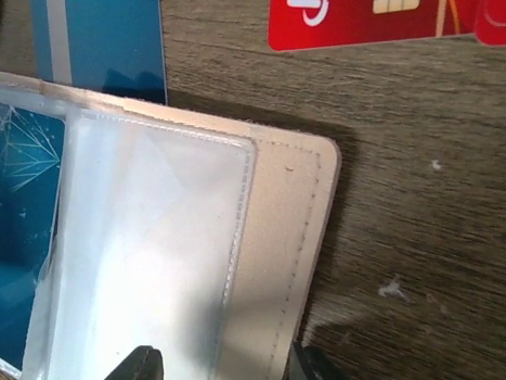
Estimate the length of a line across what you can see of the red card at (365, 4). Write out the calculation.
Real size ≈ 4.1 cm
Endpoints: (270, 4), (476, 4)
Size in pixels = 476 - 270 = 206 px
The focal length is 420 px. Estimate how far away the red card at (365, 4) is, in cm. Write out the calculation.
Distance = focal length · real size / size in pixels = 420 · 4.1 / 206 = 8.4 cm
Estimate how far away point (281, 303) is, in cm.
9.6
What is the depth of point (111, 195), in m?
0.117
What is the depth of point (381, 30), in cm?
8.2
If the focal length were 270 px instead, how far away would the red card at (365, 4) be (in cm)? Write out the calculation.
Distance = focal length · real size / size in pixels = 270 · 4.1 / 206 = 5.4 cm
